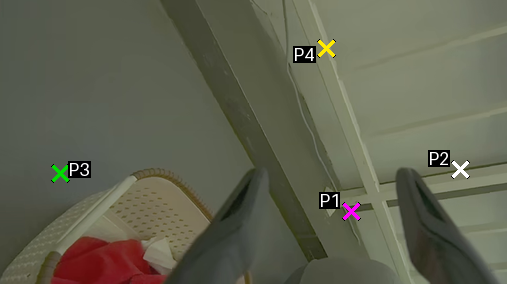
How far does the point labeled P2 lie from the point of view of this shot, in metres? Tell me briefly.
0.968 m or so.
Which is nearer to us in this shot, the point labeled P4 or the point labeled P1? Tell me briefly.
Looks like the point labeled P4.
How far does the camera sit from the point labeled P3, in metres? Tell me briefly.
Roughly 0.474 m from the viewpoint.
